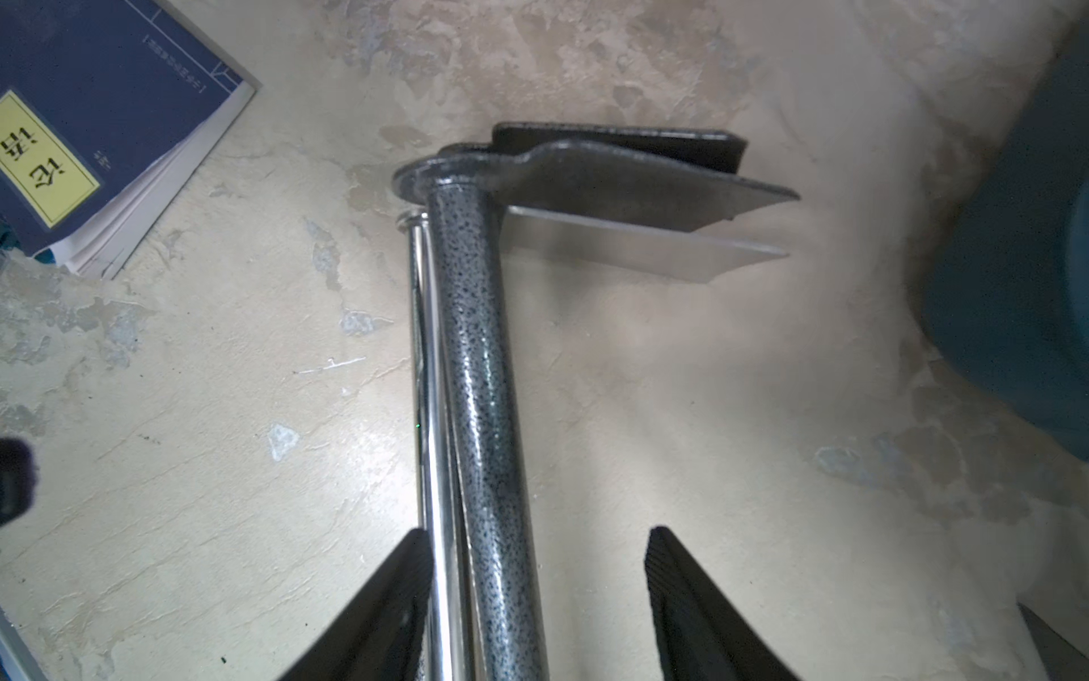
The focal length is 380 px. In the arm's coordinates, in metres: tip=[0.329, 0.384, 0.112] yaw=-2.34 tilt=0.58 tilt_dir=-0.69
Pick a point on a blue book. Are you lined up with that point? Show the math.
Blue book: at (122, 97)
Going straight down, the gripper lands at: (550, 469)
Error right in the image ~ -0.237 m
Error up in the image ~ 0.185 m
Image right, in the arm's axes = (cos(yaw), sin(yaw)) = (cos(-2.34), sin(-2.34)) = (-0.696, -0.718)
Image up, in the arm's axes = (-sin(yaw), cos(yaw)) = (0.718, -0.696)
Move = error right * image right + error up * image up = -0.237 * (-0.696, -0.718) + 0.185 * (0.718, -0.696) = (0.298, 0.041) m
Goal = tip + move = (0.329, 0.384) + (0.298, 0.041) = (0.627, 0.425) m
Length of the move = sqrt(0.298**2 + 0.041**2) = 0.301 m
Lined up (within 0.02 m)? 0.301 >= 0.02, so no
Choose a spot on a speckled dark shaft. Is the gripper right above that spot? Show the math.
Speckled dark shaft: at (463, 211)
Going straight down, the gripper lands at: (550, 469)
Error right in the image ~ -0.028 m
Error up in the image ~ 0.092 m
Image right, in the arm's axes = (cos(yaw), sin(yaw)) = (cos(-2.34), sin(-2.34)) = (-0.696, -0.718)
Image up, in the arm's axes = (-sin(yaw), cos(yaw)) = (0.718, -0.696)
Move = error right * image right + error up * image up = -0.028 * (-0.696, -0.718) + 0.092 * (0.718, -0.696) = (0.086, -0.044) m
Goal = tip + move = (0.329, 0.384) + (0.086, -0.044) = (0.415, 0.340) m
Length of the move = sqrt(0.086**2 + (-0.044)**2) = 0.097 m
Lined up (within 0.02 m)? 0.097 >= 0.02, so no
